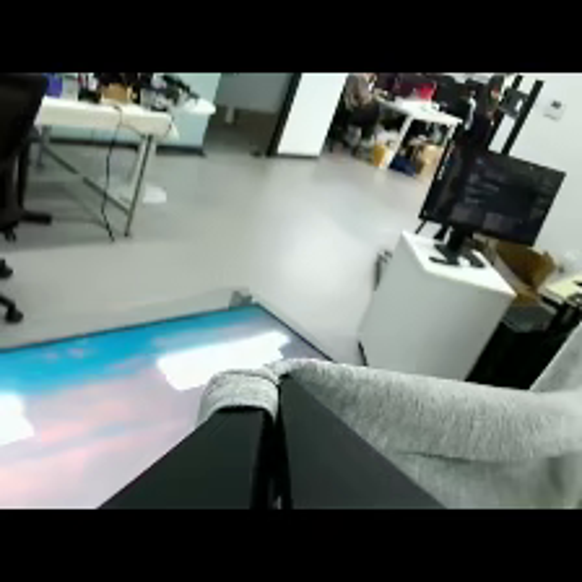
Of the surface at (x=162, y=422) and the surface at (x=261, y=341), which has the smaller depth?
The surface at (x=162, y=422).

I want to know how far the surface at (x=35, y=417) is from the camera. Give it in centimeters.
Roughly 100.8 cm.

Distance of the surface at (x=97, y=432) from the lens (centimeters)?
Roughly 101.5 cm.

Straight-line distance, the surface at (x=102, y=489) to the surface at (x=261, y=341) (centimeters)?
Roughly 58.7 cm.

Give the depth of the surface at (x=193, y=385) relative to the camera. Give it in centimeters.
Roughly 120.6 cm.

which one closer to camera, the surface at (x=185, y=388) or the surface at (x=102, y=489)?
The surface at (x=102, y=489).

